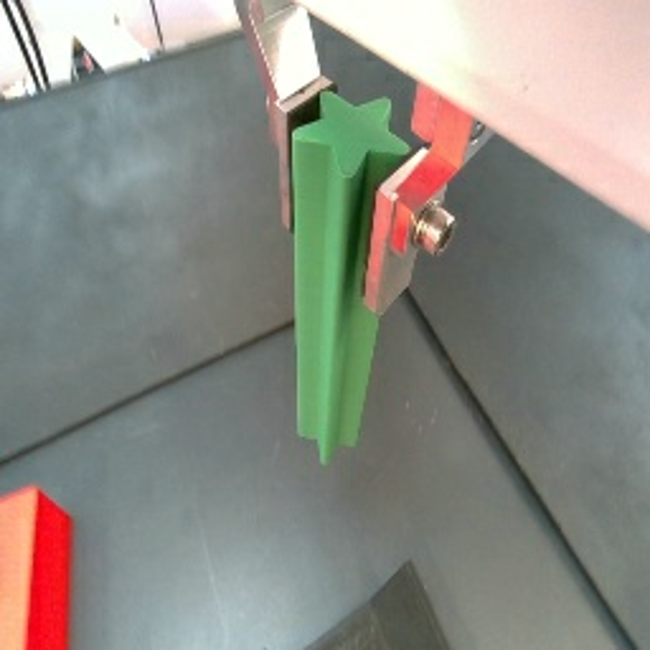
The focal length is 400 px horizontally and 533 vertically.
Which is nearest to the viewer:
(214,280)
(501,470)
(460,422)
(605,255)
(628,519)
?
(628,519)

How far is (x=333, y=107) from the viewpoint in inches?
5.12

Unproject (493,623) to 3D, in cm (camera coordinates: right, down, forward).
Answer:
(12.5, 15.7, 27.9)

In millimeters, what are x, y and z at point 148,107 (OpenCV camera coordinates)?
(-150, -147, 350)

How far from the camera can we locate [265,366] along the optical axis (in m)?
0.389

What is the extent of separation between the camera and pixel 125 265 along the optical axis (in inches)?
13.99

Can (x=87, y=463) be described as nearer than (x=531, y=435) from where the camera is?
No

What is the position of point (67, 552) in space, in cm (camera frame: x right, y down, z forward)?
(-19.3, 13.0, 30.4)

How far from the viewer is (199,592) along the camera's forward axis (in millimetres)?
295

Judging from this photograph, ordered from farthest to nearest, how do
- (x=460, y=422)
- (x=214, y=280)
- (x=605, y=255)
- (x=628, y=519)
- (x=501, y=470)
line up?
(x=214, y=280), (x=460, y=422), (x=501, y=470), (x=605, y=255), (x=628, y=519)

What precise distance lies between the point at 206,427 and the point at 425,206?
300mm

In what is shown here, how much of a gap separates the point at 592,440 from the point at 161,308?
14.36 inches

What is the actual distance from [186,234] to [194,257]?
0.017 metres

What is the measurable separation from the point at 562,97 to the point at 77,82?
391 millimetres

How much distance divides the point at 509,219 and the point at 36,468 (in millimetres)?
448

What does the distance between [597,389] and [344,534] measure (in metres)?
0.208

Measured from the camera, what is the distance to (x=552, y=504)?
303 millimetres

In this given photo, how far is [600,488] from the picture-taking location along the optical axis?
11.21 inches

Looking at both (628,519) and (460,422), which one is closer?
(628,519)

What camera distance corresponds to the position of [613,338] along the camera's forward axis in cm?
29.1

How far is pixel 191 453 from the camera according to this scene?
348 millimetres

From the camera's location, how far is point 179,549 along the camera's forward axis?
310 mm

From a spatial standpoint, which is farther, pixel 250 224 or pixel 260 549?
pixel 250 224
